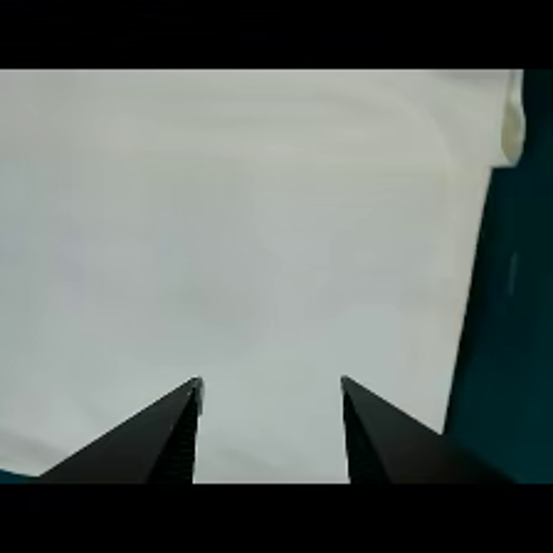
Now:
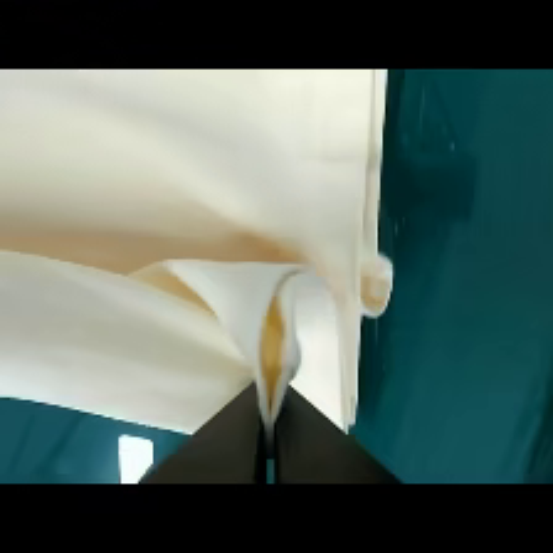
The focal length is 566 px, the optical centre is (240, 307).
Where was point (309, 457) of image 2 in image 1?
on the gripper
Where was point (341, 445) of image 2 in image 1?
on the gripper
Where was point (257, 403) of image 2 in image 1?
on the gripper
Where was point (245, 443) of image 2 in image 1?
on the gripper
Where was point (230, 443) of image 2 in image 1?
on the gripper
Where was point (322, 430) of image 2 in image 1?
on the gripper
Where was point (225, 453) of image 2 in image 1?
on the gripper
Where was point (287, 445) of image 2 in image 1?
on the gripper
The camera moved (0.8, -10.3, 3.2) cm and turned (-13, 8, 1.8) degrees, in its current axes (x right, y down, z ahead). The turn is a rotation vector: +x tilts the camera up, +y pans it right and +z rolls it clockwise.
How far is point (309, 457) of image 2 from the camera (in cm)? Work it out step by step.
Same point in image 1: it moves with the camera, so can't triangulate
Depth by eye ≈ 11.4 cm
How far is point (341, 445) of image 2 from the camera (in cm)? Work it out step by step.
Same point in image 1: it moves with the camera, so can't triangulate
Depth by eye ≈ 11.9 cm
